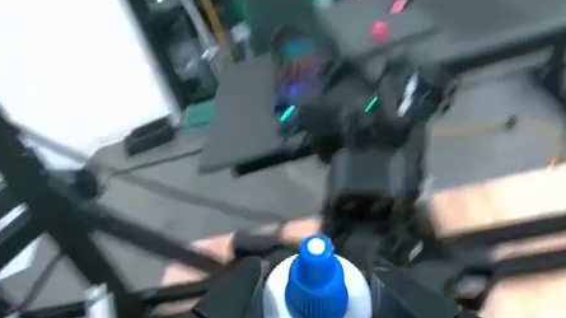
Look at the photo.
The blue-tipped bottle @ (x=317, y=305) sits 1.9 centimeters from the gripper's fingertips.
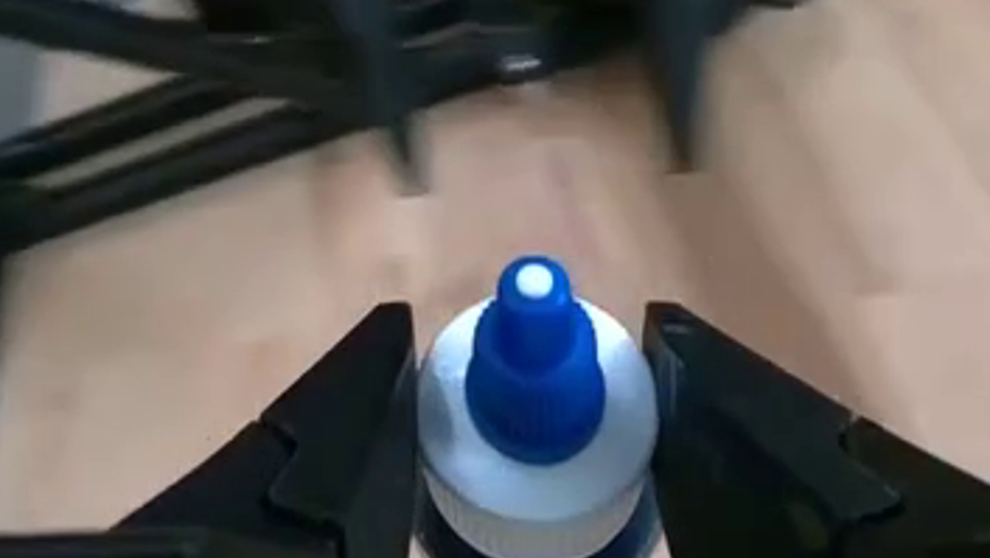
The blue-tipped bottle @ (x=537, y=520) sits 2.4 centimeters from the gripper's fingertips.
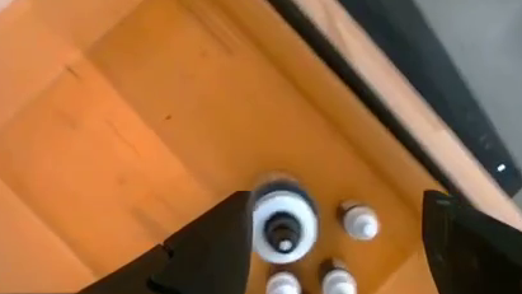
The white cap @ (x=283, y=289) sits 13.0 centimeters from the gripper's fingertips.
